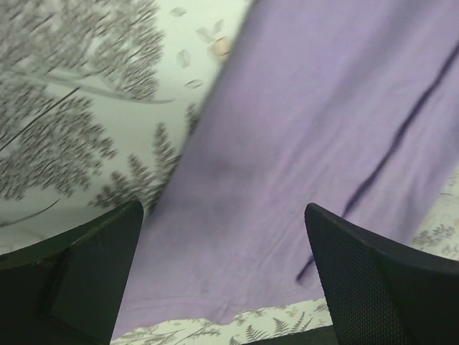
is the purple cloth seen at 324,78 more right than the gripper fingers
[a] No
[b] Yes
b
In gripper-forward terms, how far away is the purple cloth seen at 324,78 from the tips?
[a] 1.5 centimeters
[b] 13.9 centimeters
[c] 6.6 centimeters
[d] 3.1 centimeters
c
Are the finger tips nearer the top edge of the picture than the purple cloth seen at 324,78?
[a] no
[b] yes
a
